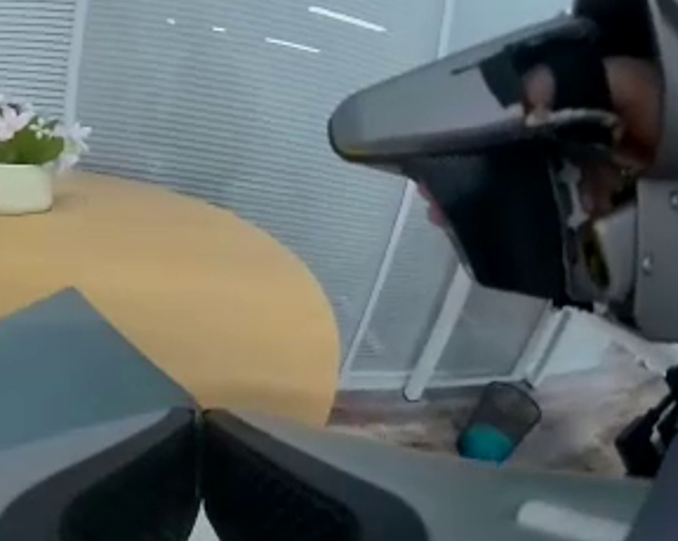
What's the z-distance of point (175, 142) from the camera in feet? 2.9
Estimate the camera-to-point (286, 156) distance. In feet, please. 3.4
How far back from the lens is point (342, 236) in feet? 4.0
